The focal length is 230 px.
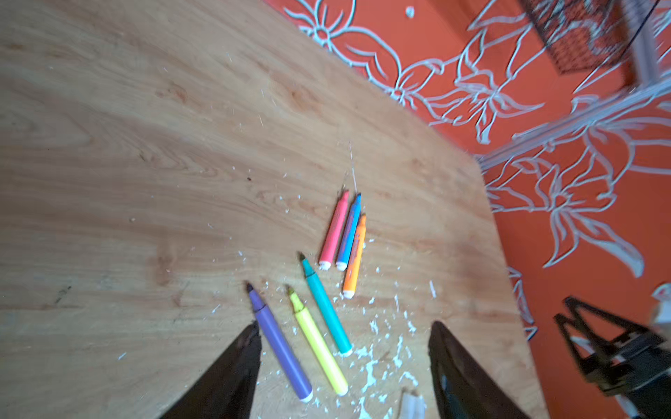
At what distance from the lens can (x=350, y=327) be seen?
30.3cm

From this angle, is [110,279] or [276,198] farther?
[276,198]

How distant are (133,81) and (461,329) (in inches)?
23.39

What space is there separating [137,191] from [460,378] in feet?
0.89

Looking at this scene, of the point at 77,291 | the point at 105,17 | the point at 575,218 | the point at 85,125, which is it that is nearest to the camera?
the point at 77,291

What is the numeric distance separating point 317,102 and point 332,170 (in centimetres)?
12.1

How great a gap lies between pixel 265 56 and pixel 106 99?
0.21 meters

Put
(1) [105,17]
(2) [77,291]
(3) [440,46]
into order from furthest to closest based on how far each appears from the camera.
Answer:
(3) [440,46] → (1) [105,17] → (2) [77,291]

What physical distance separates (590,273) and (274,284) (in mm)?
778

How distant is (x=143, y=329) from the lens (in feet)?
0.62

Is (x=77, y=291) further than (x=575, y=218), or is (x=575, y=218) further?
(x=575, y=218)

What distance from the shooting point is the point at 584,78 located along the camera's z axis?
0.58 metres

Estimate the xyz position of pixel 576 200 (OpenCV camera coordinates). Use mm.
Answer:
(642, -1, 643)

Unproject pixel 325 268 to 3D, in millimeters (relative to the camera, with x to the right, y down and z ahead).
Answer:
(-20, 81, 303)

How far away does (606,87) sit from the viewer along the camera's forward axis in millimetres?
608

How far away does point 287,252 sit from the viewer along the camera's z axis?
28.4cm

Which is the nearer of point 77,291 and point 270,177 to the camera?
point 77,291

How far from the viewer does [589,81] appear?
1.936 feet

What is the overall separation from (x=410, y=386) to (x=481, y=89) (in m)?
0.64

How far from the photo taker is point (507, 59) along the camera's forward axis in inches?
21.15

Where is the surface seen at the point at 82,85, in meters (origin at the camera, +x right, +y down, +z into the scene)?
(-0.239, -0.099, 0.217)

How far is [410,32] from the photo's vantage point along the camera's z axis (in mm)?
484

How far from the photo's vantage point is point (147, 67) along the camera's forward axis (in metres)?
0.26
